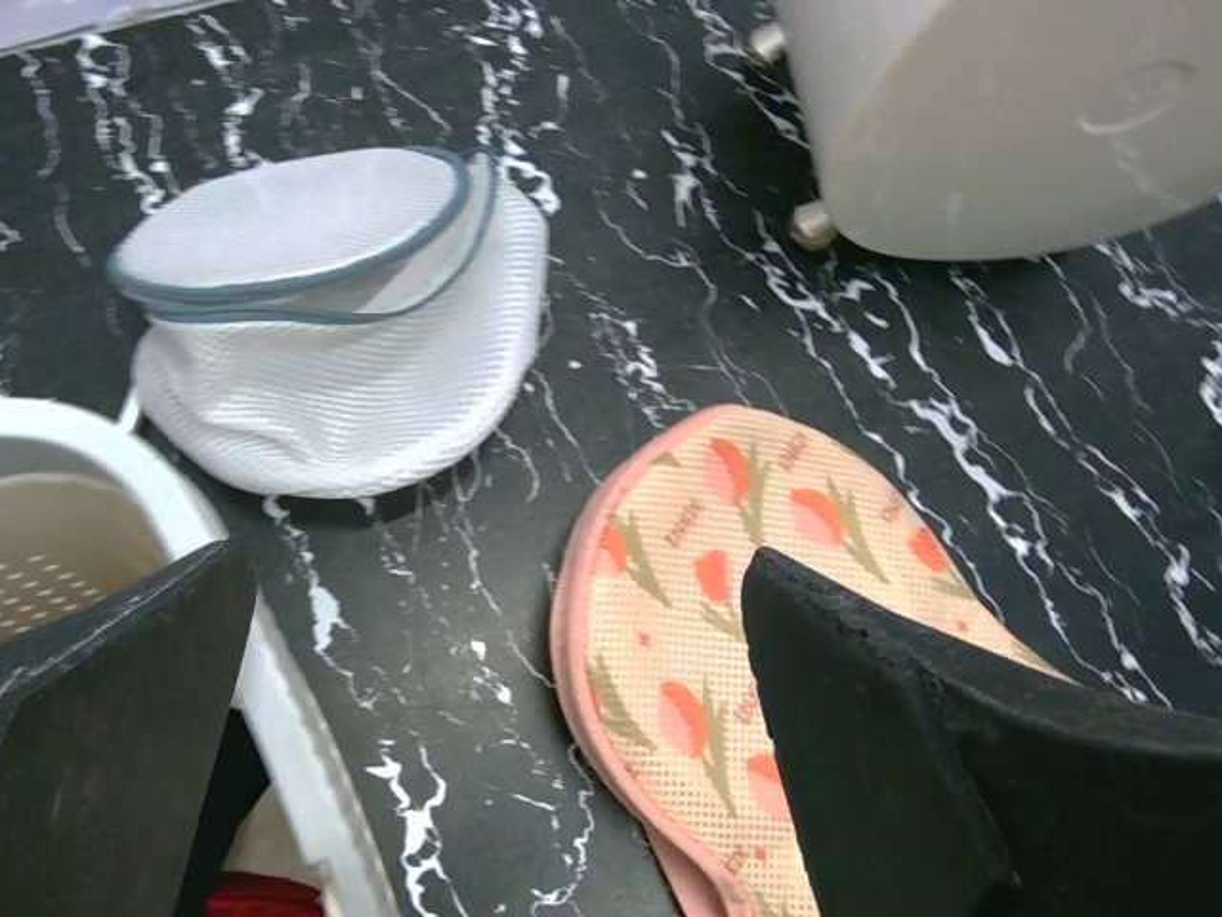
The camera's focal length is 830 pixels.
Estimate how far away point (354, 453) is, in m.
0.34
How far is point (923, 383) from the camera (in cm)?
42.1
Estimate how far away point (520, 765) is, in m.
0.34
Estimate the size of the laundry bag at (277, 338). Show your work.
True size: about 18.2 cm
Edges: (134, 367), (542, 286)
Size in pixels = sqrt((542 - 134)^2 + (367 - 286)^2) = 416 px
